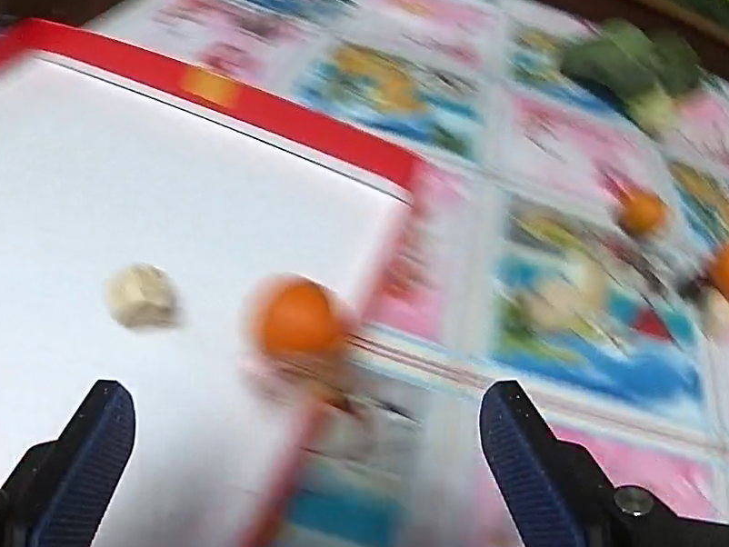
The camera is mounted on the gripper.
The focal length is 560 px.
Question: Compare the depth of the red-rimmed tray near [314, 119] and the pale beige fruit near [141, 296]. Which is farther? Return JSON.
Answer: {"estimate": "red-rimmed tray"}

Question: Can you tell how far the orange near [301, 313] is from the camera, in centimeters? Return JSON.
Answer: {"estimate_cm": 19}

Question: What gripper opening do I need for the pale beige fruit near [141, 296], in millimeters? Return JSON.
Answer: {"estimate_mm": 28}

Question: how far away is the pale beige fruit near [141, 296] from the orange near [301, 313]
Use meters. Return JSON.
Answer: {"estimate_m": 0.06}

